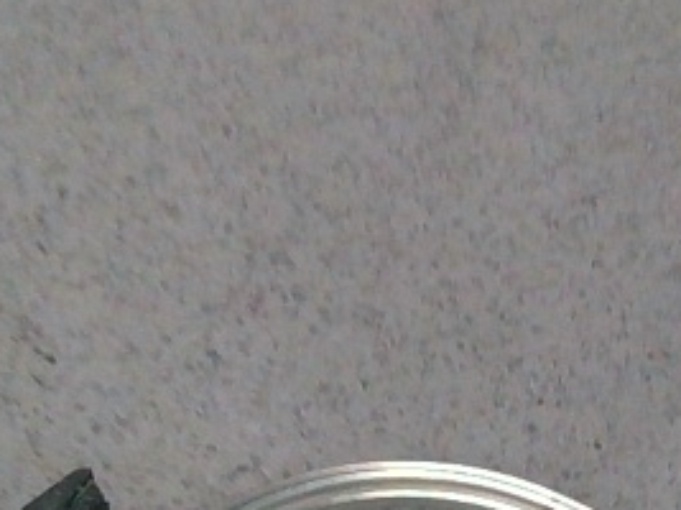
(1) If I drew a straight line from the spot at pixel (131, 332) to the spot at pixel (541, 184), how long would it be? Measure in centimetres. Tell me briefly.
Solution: Around 14.2 centimeters.
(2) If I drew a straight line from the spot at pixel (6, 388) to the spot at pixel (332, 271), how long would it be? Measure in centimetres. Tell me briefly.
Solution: Around 9.4 centimeters.
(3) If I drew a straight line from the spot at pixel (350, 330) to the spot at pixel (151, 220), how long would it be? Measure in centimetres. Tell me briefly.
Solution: Around 6.7 centimeters.
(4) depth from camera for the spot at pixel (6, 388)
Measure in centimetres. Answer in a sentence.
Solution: The camera is 25.7 centimeters from the spot at pixel (6, 388).
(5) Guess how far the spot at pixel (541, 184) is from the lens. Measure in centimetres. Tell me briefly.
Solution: Around 33.3 centimeters.
